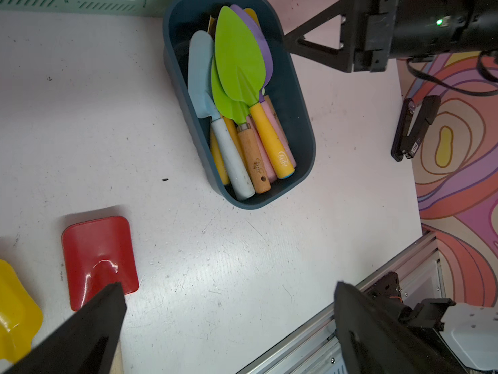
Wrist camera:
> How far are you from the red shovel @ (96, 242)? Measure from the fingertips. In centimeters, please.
20.6
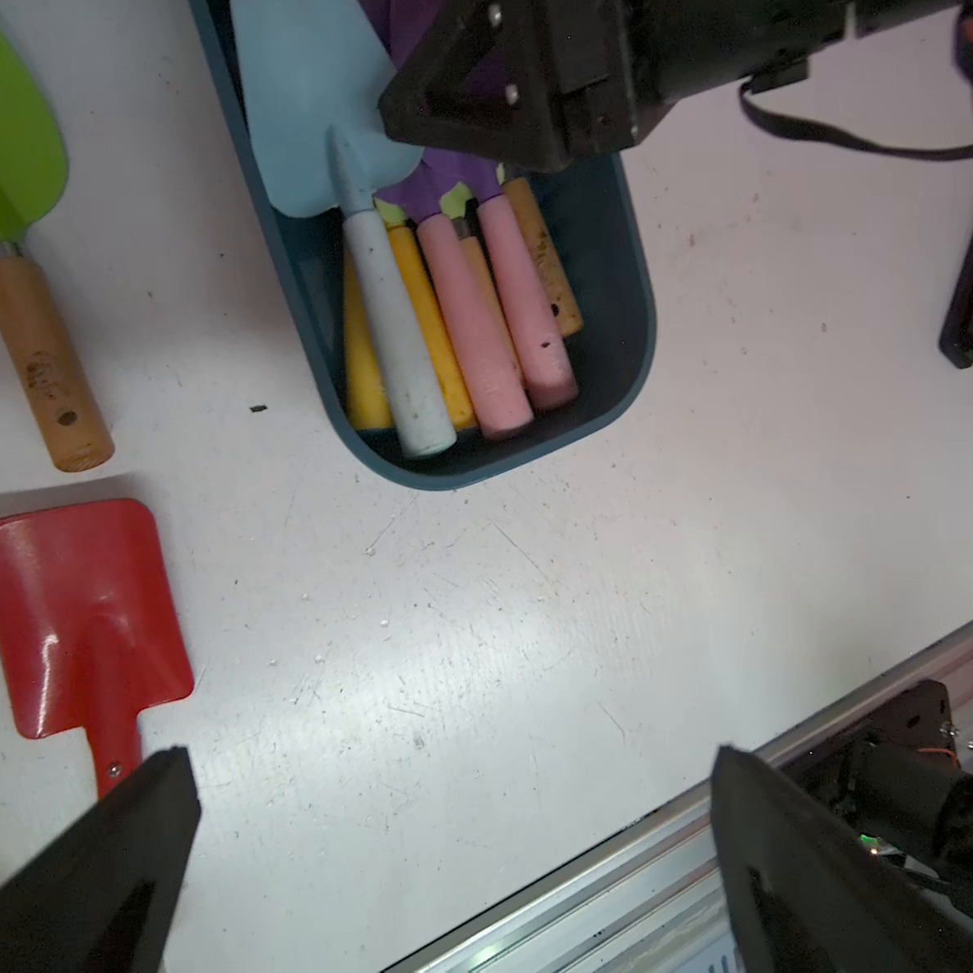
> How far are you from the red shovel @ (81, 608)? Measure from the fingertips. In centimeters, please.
20.6
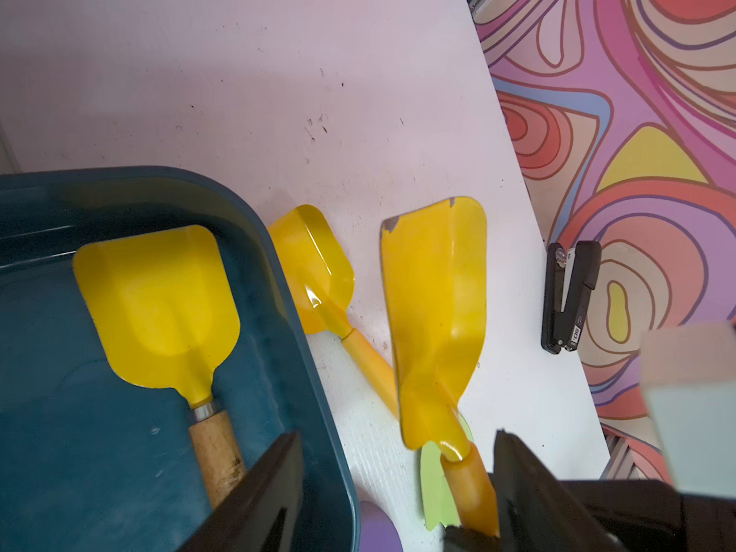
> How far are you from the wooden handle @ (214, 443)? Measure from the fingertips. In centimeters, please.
14.4
